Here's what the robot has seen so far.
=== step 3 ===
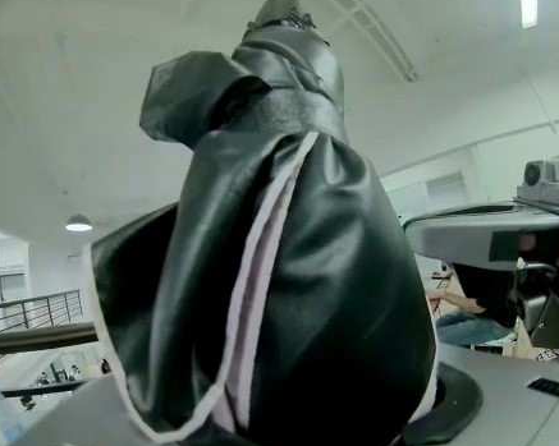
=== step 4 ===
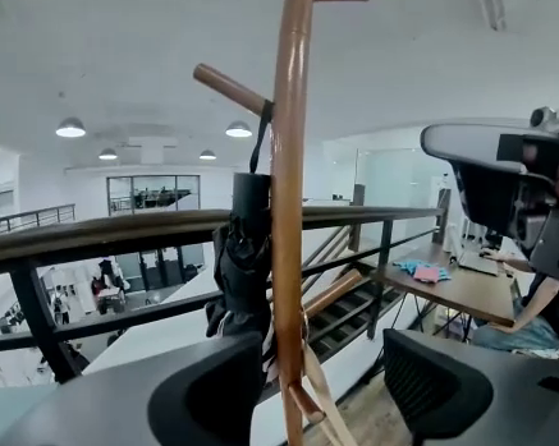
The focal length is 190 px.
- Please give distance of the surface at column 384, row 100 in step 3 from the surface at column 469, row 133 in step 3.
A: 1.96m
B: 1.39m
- B
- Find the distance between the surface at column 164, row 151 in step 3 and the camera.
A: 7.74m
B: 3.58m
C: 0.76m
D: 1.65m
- B
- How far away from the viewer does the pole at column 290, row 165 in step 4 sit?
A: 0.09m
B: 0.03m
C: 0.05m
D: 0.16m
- D
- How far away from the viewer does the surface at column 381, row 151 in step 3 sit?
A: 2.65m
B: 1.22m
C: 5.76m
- A
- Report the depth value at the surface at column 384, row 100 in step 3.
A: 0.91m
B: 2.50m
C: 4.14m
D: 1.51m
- B
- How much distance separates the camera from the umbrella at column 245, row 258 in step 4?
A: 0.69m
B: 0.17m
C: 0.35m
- B
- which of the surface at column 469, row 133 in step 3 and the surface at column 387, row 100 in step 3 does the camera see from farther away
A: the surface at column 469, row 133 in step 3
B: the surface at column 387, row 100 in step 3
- B
